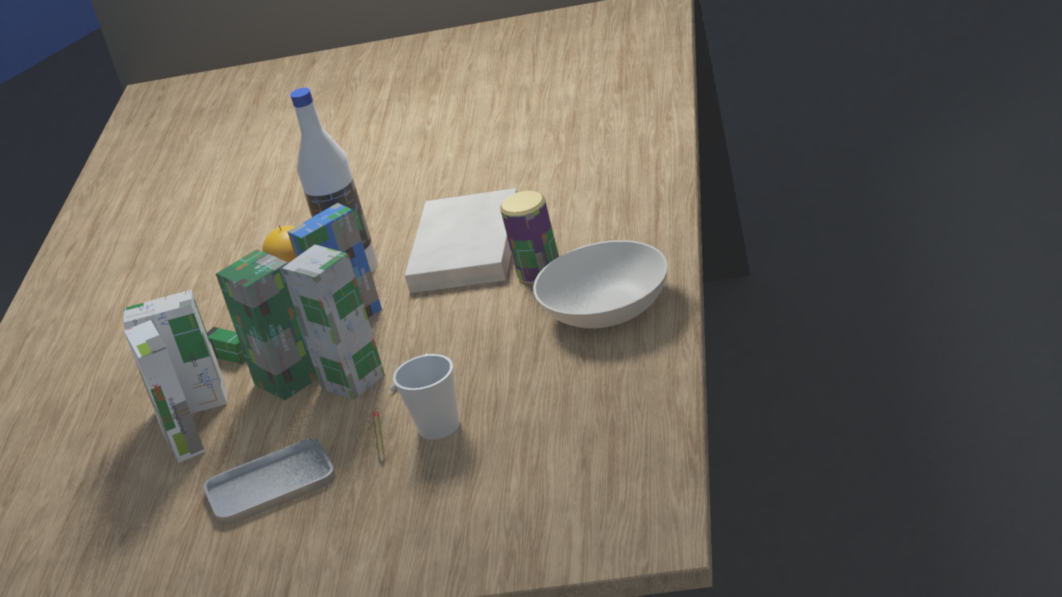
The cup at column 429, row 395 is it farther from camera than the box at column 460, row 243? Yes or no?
no
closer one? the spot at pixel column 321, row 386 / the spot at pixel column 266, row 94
the spot at pixel column 321, row 386
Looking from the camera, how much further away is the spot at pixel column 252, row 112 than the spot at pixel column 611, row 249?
2.6 ft
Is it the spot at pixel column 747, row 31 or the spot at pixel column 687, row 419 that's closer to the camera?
the spot at pixel column 687, row 419
